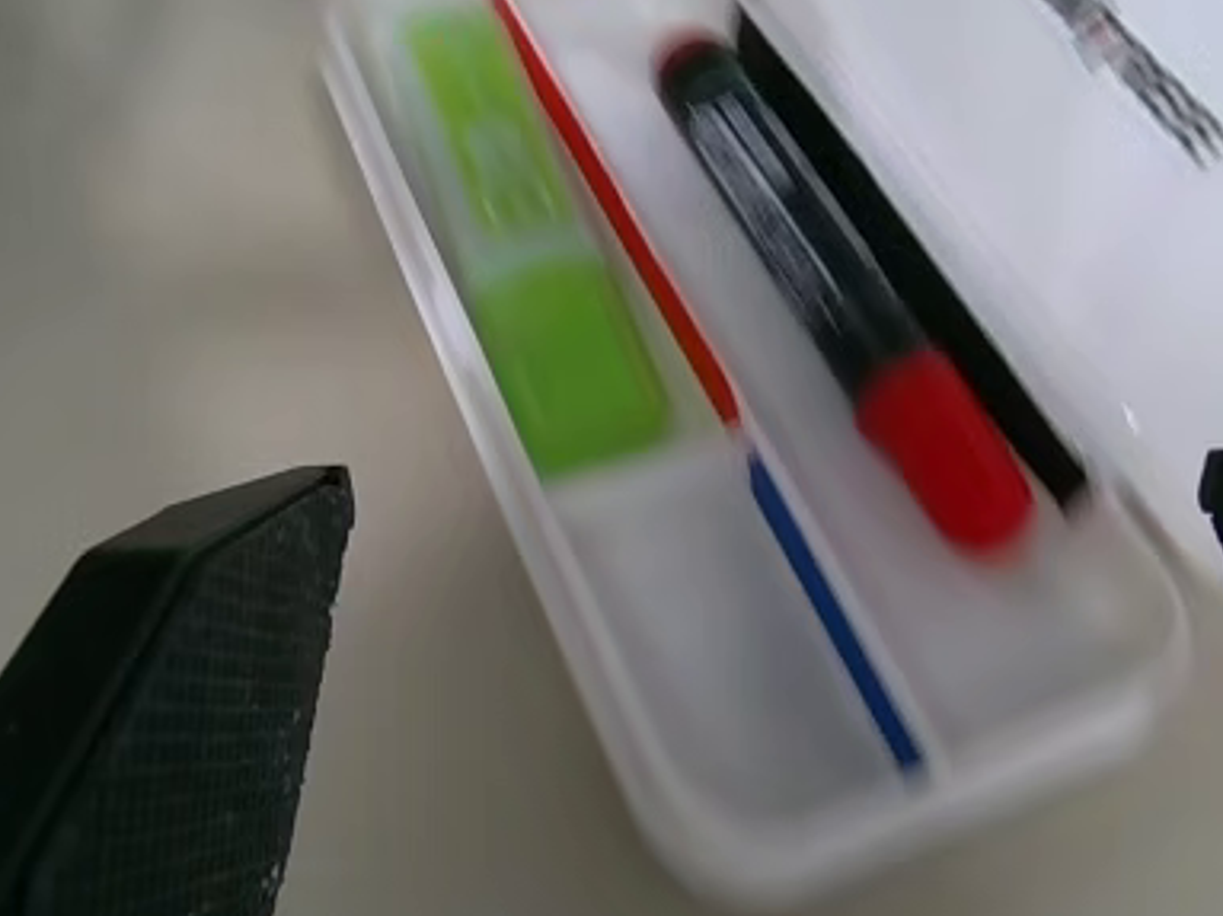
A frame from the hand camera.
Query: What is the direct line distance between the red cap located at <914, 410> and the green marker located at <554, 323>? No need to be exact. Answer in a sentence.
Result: In the real scene, the red cap located at <914, 410> and the green marker located at <554, 323> are separated by 6 cm, point to point.
